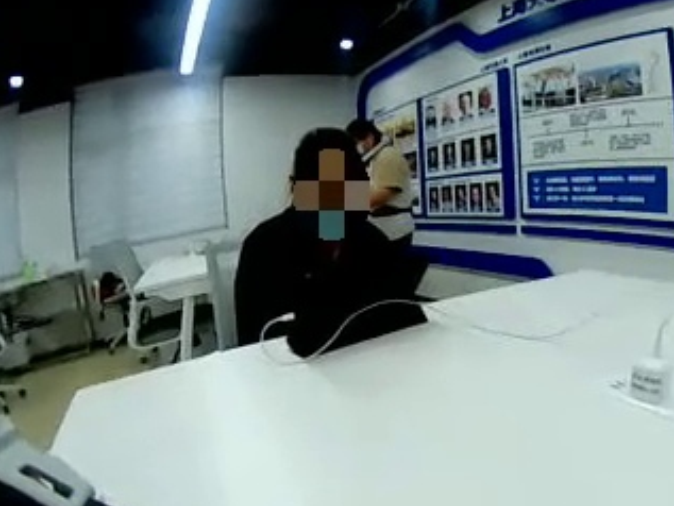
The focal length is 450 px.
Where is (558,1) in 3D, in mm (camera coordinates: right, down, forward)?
(1206, -1651, 2239)

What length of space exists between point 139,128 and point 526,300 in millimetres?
4429

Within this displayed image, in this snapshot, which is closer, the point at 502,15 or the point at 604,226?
the point at 604,226

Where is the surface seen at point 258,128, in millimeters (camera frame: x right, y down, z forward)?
(-899, -1335, 4679)

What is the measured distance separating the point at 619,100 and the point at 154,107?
414.5 cm

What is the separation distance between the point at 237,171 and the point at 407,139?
179.0cm

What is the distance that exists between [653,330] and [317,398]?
48.9 cm

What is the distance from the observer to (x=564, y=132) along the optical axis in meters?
2.360

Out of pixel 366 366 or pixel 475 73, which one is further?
pixel 475 73

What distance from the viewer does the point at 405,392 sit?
1.507 feet

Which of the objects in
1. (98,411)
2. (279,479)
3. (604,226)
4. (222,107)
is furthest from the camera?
(222,107)

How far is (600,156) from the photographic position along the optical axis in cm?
214.5

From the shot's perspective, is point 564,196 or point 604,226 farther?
point 564,196

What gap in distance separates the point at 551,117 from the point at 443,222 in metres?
1.436

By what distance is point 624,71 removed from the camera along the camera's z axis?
1.903 meters

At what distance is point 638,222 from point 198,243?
12.620 feet

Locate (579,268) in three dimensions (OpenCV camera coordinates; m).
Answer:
(1.436, 0.065, 2.396)

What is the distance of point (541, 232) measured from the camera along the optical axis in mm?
2663

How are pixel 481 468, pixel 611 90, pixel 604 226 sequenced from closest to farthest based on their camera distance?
pixel 481 468, pixel 611 90, pixel 604 226

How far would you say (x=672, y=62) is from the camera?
63.71 inches

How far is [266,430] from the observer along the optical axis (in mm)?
417

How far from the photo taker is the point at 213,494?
1.029 ft

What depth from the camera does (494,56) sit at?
284.1 centimetres
